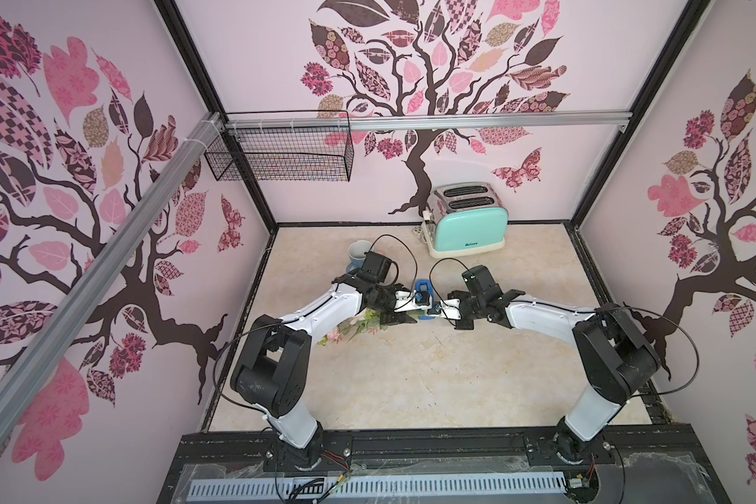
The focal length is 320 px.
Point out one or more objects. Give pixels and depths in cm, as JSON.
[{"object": "mint green toaster", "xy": [470, 218], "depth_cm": 101.0}, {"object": "black wire basket", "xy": [232, 154], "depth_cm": 98.0}]
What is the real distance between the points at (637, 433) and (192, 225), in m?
1.24
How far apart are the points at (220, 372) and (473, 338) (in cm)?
74.1
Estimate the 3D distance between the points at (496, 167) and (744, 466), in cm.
94.8
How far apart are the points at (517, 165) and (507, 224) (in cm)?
21.6
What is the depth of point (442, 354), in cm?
90.8
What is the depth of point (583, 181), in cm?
116.9
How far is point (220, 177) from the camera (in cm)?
87.4
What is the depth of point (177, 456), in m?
0.76
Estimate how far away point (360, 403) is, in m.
0.83
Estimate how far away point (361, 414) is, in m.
0.81
